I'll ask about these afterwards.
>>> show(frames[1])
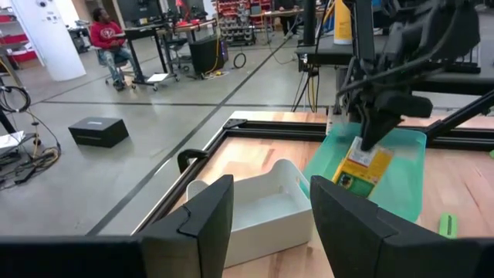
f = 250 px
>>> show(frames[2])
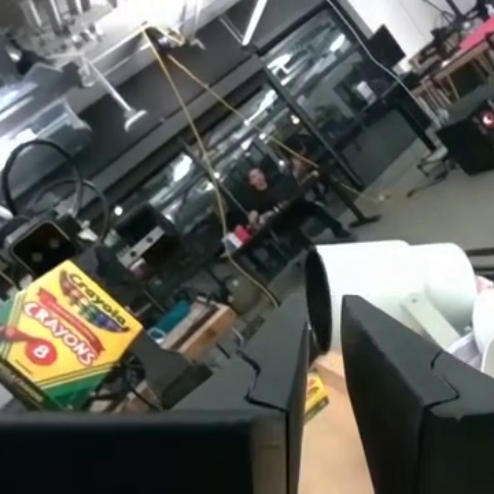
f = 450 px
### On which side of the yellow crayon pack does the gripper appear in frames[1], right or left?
Left.

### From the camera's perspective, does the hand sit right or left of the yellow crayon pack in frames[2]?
Right.

